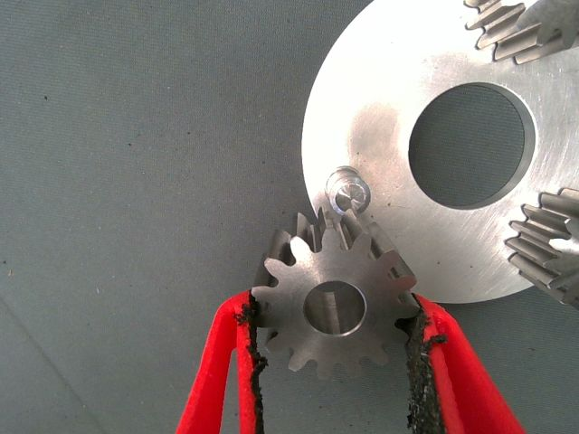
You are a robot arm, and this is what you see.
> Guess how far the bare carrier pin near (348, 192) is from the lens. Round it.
6in
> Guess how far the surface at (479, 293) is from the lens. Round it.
6in
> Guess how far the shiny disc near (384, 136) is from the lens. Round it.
6in
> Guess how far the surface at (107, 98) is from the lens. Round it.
6in
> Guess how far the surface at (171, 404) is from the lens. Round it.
7in
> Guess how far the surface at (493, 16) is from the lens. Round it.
5in
